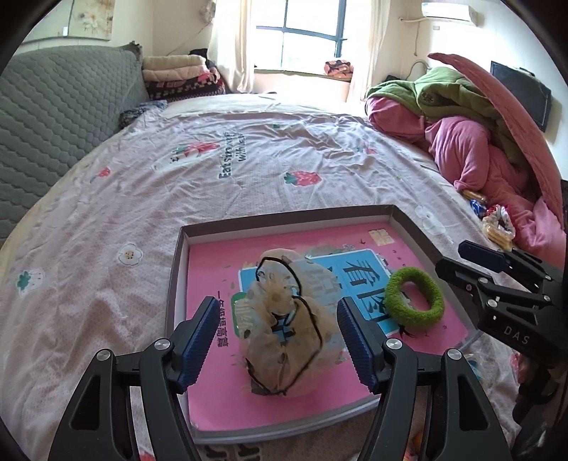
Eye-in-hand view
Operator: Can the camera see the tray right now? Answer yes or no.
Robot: yes
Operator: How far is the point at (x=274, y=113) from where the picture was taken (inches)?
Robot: approximately 27.4 inches
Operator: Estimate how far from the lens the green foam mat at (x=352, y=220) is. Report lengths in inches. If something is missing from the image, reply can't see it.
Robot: can't see it
